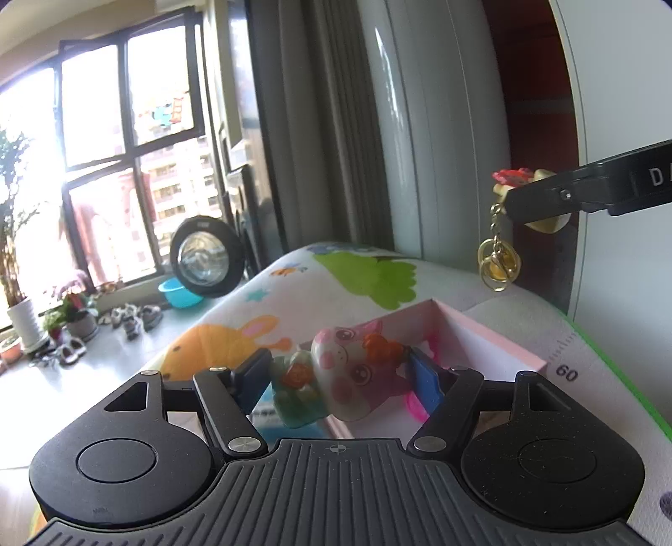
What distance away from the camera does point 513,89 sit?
2.514 ft

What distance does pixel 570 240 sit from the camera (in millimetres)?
710

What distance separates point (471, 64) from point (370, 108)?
31.0cm

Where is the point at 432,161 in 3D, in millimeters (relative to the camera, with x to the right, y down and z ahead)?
(205, -250, 626)

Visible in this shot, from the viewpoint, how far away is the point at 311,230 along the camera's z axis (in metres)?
0.888

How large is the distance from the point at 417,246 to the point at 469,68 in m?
0.441

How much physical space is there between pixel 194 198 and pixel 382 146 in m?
1.947

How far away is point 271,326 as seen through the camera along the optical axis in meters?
0.493

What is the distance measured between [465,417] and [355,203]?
0.794 m

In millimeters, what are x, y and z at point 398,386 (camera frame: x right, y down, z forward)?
(26, 48, 129)

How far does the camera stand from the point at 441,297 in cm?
50.2

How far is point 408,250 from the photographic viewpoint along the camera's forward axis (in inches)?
30.35

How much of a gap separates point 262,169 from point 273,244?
0.826ft

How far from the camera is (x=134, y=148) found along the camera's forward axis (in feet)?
6.234

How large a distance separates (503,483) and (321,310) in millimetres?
483

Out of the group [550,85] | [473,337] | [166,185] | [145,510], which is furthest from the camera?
[166,185]

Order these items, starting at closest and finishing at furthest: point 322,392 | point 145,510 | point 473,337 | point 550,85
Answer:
point 145,510, point 322,392, point 473,337, point 550,85

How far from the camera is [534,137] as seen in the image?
765mm

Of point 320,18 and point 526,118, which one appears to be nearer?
point 320,18

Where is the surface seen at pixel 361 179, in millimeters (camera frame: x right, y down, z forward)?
(64, -261, 819)

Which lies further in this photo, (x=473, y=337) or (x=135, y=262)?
(x=135, y=262)

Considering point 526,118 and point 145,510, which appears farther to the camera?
point 526,118

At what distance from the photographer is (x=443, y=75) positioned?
539 mm
